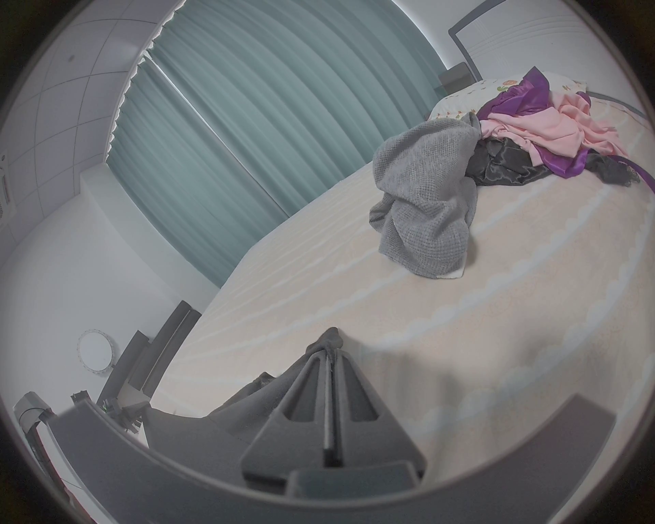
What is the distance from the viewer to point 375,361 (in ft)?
0.49

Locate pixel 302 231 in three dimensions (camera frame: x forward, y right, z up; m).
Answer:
(0.643, -0.090, 0.113)

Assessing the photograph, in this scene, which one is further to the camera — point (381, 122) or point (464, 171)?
point (381, 122)

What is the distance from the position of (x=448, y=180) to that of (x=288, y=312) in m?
0.30

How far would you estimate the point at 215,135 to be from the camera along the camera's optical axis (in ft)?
3.76

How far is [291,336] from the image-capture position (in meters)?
0.25

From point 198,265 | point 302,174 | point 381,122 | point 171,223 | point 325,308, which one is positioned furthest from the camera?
point 198,265

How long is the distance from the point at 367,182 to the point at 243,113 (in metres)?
1.25

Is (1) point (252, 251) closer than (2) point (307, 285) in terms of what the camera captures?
No

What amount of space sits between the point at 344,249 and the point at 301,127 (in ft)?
4.13

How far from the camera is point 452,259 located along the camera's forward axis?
13.8 centimetres

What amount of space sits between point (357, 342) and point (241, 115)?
65.21 inches

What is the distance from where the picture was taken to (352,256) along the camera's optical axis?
11.89 inches

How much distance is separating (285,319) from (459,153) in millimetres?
353

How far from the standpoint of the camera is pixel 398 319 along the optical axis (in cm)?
16.5

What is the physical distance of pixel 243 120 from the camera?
107.3cm

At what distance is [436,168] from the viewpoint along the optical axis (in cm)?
15.7

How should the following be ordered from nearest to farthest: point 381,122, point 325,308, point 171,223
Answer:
point 325,308, point 381,122, point 171,223

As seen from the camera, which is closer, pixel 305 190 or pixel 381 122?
pixel 381 122

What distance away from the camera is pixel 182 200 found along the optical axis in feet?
5.07

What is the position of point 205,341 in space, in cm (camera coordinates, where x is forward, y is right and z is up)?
(48.2, -40.0, -26.2)

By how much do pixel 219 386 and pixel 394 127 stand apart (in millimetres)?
1609

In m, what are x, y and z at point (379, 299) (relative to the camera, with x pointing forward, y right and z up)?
(0.199, 0.061, -0.044)
